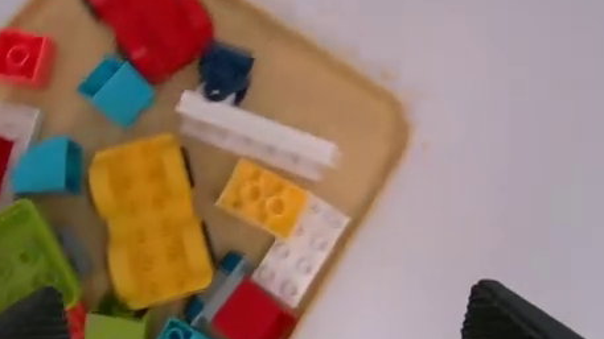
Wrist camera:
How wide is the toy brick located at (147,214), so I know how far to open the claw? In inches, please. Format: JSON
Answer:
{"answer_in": 2.1}
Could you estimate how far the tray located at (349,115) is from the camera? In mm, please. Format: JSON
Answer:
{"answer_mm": 352}
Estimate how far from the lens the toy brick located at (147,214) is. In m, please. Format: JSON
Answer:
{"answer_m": 0.310}
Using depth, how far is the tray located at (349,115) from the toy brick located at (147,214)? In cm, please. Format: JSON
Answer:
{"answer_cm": 14.8}
